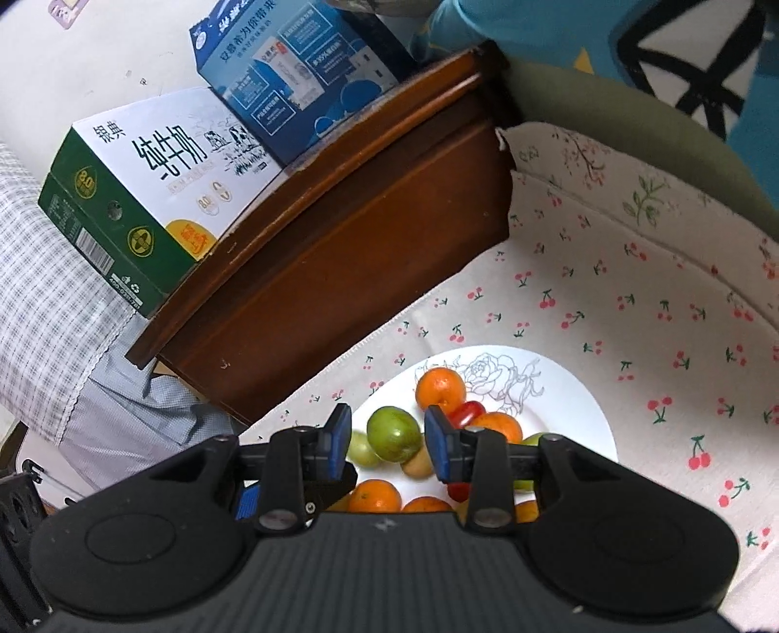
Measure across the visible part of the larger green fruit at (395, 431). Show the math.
Physical size ~ 2.8 cm
Edges: (375, 452), (411, 416)
Apparent size = sqrt((411 - 375)**2 + (452 - 416)**2) = 51 px
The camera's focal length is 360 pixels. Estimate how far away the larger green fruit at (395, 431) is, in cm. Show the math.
Distance from the camera = focal length * physical size / apparent size = 360 * 2.8 / 51 = 19.8 cm
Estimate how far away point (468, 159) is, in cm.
27.6
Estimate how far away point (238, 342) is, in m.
0.363
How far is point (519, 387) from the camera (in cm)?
20.6
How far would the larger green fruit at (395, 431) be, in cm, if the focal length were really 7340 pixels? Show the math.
Distance from the camera = focal length * physical size / apparent size = 7340 * 2.8 / 51 = 403.0 cm
